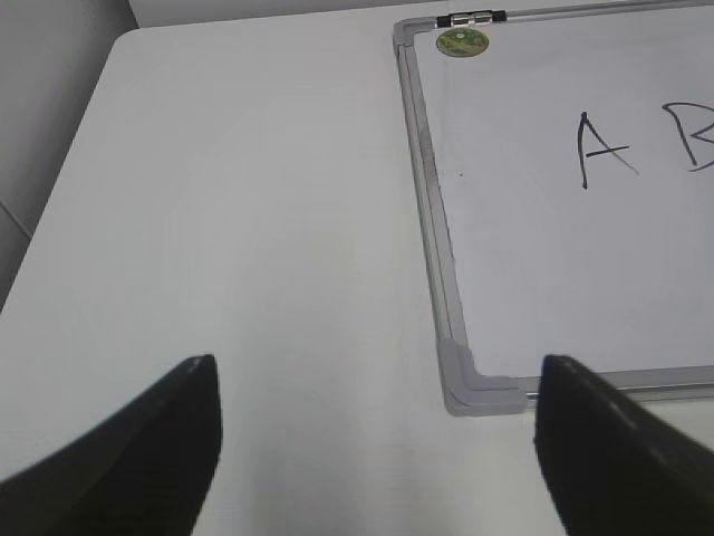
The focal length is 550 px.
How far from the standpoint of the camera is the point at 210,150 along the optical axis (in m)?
0.520

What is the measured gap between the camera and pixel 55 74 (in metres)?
0.594

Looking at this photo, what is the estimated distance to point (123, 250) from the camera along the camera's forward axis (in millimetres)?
450

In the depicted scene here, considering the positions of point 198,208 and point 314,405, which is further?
point 198,208

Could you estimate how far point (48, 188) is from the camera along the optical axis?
22.17 inches

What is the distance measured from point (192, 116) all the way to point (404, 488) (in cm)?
40.8

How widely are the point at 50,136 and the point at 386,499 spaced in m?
0.497

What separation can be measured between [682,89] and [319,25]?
388 mm

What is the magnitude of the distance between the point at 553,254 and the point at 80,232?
384mm

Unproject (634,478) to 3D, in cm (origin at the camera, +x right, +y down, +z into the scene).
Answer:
(4.0, 3.3, 8.0)

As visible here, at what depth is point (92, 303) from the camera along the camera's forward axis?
41.9 centimetres

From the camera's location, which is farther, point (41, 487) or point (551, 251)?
point (551, 251)

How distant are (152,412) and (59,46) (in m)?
0.644

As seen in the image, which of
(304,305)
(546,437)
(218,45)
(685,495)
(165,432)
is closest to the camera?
(685,495)

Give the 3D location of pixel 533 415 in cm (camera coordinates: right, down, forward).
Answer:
(11.0, 10.3, 34.3)

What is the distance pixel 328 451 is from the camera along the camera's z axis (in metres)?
0.337

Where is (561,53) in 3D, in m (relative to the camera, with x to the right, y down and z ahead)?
(0.208, -0.200, 0.564)

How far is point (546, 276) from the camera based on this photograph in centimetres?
39.8

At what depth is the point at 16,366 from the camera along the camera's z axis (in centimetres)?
39.0

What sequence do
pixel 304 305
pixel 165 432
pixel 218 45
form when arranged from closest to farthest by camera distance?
pixel 165 432 → pixel 304 305 → pixel 218 45

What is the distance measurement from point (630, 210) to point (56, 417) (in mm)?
438

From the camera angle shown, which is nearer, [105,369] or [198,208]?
[105,369]

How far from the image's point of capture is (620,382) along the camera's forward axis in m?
0.343
